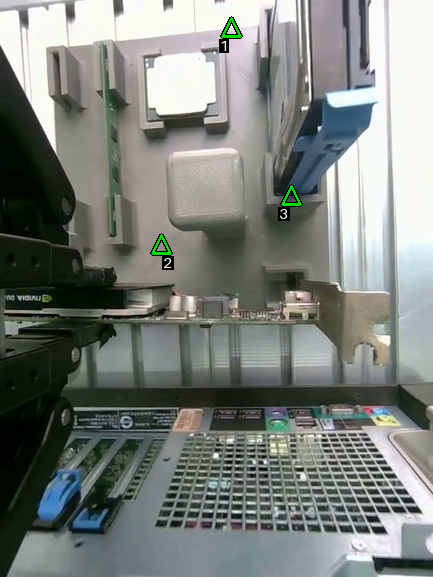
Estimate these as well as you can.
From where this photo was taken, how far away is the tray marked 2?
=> 281 mm, roughly.
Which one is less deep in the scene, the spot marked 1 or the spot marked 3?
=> It's the spot marked 3.
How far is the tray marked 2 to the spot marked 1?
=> That's roughly 176 mm.
